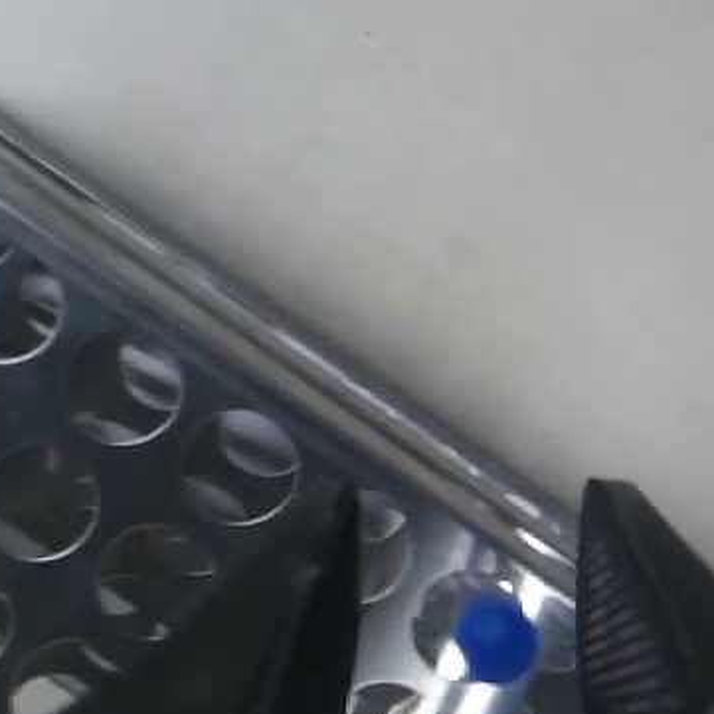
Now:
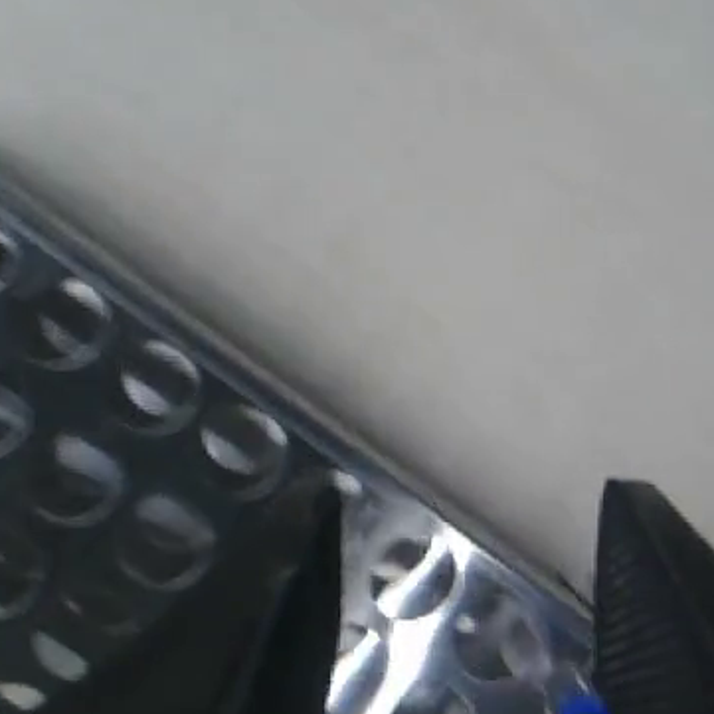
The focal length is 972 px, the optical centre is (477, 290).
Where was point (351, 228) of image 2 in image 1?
[471, 211]
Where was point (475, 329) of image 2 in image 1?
[626, 323]
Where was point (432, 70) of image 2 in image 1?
[559, 10]
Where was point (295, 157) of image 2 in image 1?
[401, 131]
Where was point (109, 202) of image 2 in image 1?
[195, 200]
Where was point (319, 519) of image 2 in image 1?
on the gripper
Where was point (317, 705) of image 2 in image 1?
on the gripper
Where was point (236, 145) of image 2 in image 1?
[332, 122]
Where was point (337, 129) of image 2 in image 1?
[448, 93]
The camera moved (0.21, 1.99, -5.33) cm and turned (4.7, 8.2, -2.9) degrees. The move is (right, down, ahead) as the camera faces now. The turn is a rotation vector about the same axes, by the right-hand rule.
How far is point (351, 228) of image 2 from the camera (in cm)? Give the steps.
Same point in image 1: (471, 211)
Lens distortion: small
Without the rotation = (471, 211) rotated by (-4.7, -8.2, 2.9) degrees = (333, 287)
Parallax in y = 287 - 228 = 59 px
Pixels from centre = 287 - 290 = -3 px
Depth = (focal length × move down - pixels from centre × move ahead) / parallax = (972 × 1.99 - (-3) × (-5.33)) / 59 = (1934.28 - 15.99) / 59 = 1918.29 / 59 = 32.5 cm
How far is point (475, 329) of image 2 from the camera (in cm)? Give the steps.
Same point in image 1: (626, 323)
Lens distortion: small
Without the rotation = (626, 323) rotated by (-4.7, -8.2, 2.9) degrees = (482, 406)
Parallax in y = 406 - 329 = 77 px
Pixels from centre = 406 - 290 = 116 px
Depth = (focal length × move down - pixels from centre × move ahead) / parallax = (972 × 1.99 - 116 × (-5.33)) / 77 = (1934.28 - (-618.28)) / 77 = 2552.56 / 77 = 33.2 cm
